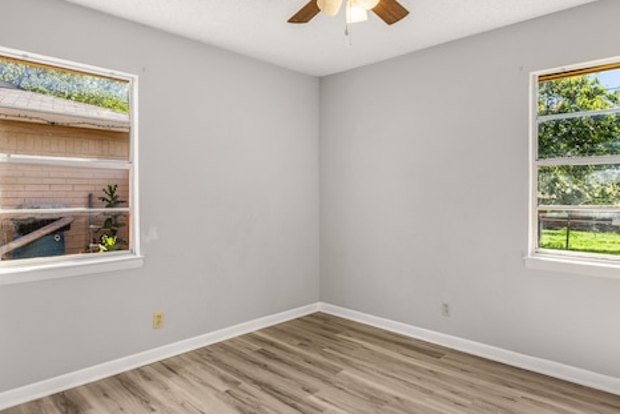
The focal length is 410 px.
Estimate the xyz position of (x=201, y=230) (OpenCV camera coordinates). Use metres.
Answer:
(-0.97, 0.21, 3.74)

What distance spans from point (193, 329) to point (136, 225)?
1.06 meters

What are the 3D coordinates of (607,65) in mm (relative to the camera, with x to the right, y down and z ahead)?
(2135, -1013, 2817)

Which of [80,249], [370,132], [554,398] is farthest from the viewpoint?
[370,132]

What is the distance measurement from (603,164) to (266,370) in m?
2.93

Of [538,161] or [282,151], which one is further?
[282,151]

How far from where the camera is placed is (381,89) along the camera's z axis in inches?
162

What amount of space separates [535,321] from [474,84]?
198 cm

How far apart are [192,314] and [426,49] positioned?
3200mm

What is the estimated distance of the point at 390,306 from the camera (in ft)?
13.4

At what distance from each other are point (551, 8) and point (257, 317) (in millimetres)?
3667

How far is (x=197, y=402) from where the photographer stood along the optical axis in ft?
9.06

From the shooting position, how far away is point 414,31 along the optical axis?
3.30m

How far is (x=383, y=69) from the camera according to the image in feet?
13.4

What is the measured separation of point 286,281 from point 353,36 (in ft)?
8.37

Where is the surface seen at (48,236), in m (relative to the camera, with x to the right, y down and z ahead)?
(-1.85, 0.21, 3.02)

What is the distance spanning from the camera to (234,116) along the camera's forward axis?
396 centimetres

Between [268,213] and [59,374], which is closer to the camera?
[59,374]

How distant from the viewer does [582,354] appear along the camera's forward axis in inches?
113

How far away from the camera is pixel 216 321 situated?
3.87 m

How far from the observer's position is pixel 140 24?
10.9 ft

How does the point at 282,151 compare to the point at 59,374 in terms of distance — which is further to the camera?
the point at 282,151

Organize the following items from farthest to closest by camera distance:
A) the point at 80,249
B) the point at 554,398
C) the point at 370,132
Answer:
the point at 370,132 > the point at 80,249 > the point at 554,398
